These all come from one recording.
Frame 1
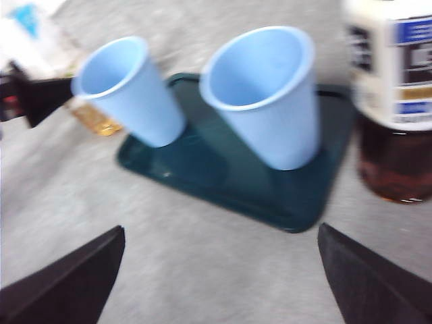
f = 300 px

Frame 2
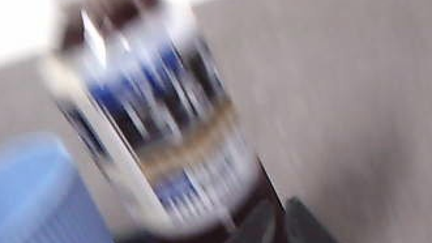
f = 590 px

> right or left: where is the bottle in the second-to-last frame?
right
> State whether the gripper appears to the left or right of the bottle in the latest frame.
right
